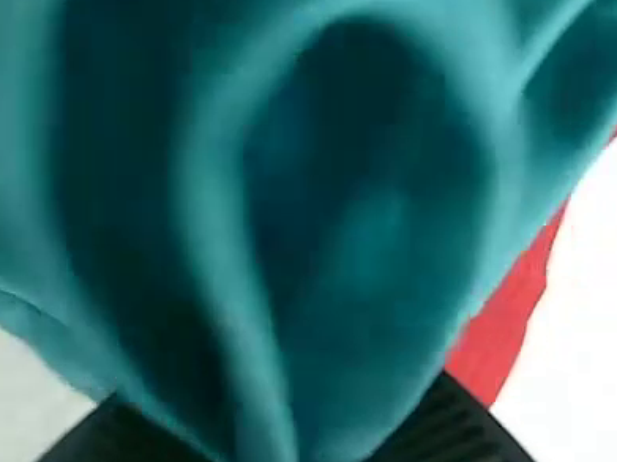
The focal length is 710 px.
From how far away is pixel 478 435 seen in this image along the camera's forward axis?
96 mm

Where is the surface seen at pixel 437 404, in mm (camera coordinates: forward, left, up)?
(104, -19, -25)

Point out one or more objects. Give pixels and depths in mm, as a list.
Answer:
- red shirt (530,283): 225 mm

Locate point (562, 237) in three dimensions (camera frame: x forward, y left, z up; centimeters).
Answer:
(22.7, -8.2, -0.2)

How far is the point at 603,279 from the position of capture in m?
0.23

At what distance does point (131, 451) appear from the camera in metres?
0.10

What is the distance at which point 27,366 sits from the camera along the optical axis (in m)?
0.19

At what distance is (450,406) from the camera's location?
103 millimetres

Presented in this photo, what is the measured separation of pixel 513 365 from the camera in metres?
0.23

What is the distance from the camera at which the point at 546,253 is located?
0.741 ft

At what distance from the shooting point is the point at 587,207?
8.98 inches

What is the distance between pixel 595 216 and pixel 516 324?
0.145 ft
